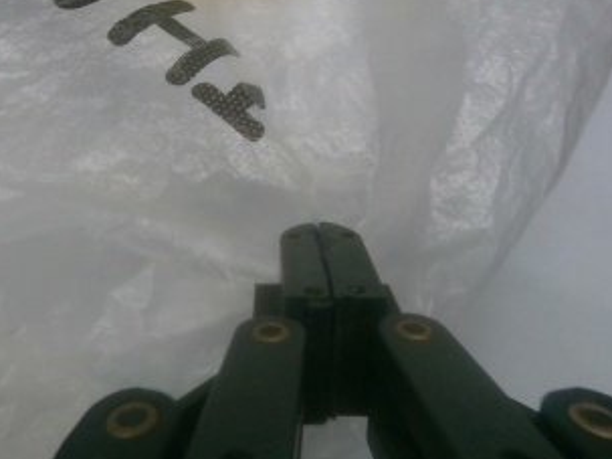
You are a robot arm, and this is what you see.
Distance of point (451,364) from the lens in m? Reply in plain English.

It's roughly 0.064 m from the lens.

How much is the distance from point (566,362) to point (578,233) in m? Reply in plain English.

My estimate is 0.048 m.

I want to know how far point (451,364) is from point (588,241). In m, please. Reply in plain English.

About 0.131 m apart.

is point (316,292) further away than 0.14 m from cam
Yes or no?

no

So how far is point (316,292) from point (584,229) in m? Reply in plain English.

0.131 m

